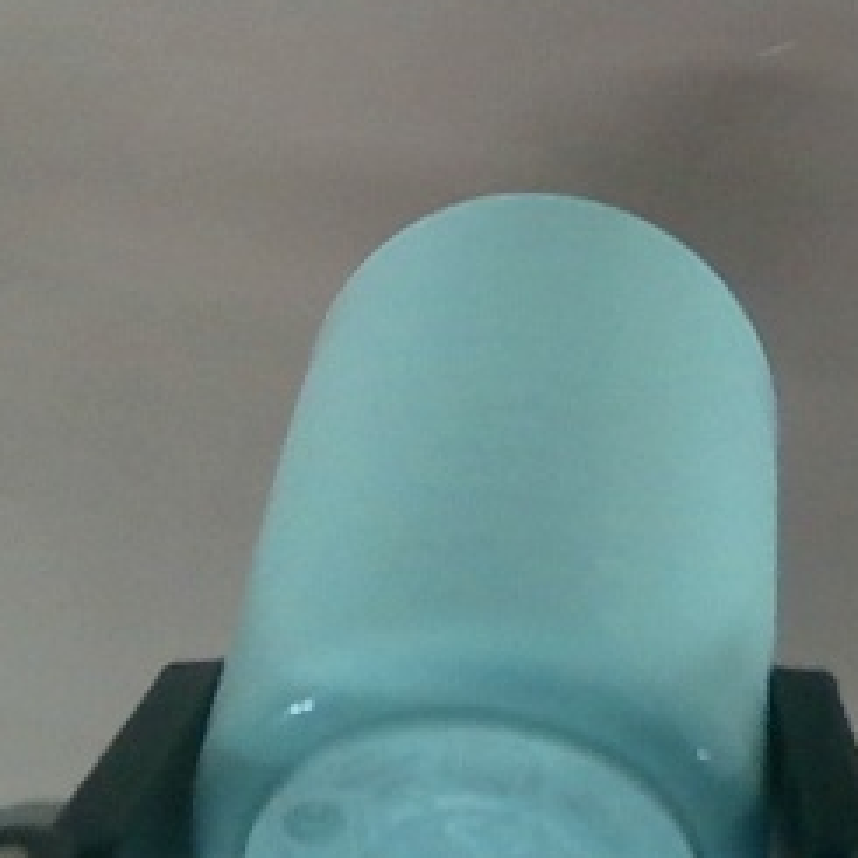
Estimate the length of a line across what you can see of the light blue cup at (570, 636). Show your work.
Physical span ~ 5.5 cm
Edges: (243, 624), (771, 644)
Apparent span = sqrt((771 - 243)**2 + (644 - 624)**2) = 528 px
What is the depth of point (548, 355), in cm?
16.1
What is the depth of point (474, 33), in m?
0.350
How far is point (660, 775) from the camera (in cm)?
12.2
